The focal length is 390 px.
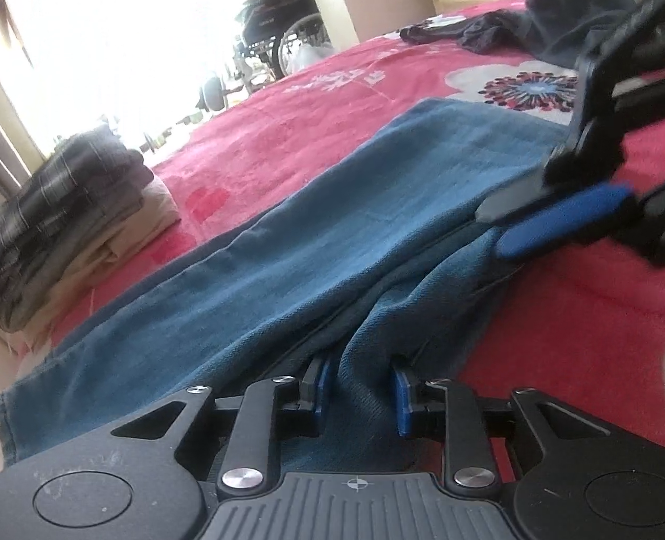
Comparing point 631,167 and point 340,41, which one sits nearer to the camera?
point 631,167

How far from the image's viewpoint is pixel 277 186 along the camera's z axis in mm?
365

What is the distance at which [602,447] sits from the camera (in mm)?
59

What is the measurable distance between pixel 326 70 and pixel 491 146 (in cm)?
46.0

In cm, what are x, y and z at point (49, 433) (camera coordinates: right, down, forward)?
(-17.7, 9.9, 18.0)

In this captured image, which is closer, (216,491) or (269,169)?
(216,491)

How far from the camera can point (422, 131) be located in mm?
277

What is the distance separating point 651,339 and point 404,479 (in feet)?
0.483

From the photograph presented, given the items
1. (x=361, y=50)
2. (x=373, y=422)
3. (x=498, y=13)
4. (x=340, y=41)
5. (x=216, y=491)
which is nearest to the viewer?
(x=216, y=491)

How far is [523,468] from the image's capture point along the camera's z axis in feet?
0.238

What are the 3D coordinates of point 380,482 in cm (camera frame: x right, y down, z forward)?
(0.8, 3.7, 6.2)

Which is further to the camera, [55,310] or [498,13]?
[498,13]

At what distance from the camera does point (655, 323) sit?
0.134 meters

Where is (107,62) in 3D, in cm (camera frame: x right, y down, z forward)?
(-139.8, -125.8, 185.7)

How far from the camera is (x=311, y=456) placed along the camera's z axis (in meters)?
0.132

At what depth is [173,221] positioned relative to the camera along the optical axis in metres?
0.381

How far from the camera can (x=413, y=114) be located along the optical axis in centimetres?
30.0

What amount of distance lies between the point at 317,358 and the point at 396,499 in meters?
0.088

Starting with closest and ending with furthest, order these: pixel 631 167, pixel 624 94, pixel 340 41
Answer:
pixel 624 94
pixel 631 167
pixel 340 41

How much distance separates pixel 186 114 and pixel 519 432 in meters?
2.655

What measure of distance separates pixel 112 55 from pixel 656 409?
2659 millimetres

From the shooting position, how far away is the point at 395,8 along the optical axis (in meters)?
1.486

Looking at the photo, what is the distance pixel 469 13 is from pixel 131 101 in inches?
79.92
